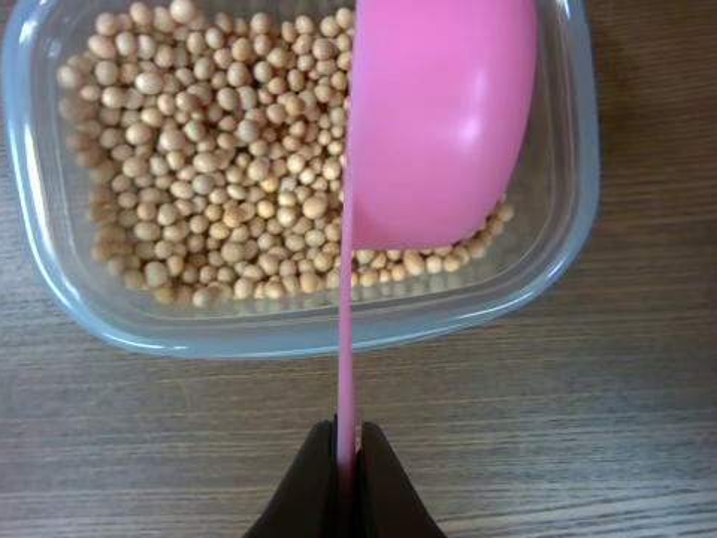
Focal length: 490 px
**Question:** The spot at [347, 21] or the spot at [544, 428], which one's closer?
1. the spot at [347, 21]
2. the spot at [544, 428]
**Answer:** 1

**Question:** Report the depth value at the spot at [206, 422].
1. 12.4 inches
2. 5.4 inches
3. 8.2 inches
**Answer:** 3

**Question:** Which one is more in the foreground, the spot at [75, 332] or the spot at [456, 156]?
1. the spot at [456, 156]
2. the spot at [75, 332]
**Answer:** 1

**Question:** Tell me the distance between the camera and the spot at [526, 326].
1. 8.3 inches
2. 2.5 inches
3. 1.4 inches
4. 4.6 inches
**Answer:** 1

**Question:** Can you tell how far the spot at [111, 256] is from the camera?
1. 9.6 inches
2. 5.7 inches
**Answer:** 2

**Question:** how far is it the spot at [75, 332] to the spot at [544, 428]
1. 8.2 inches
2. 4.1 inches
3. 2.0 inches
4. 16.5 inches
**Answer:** 1

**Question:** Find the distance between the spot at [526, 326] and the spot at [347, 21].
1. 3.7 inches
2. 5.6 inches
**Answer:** 2

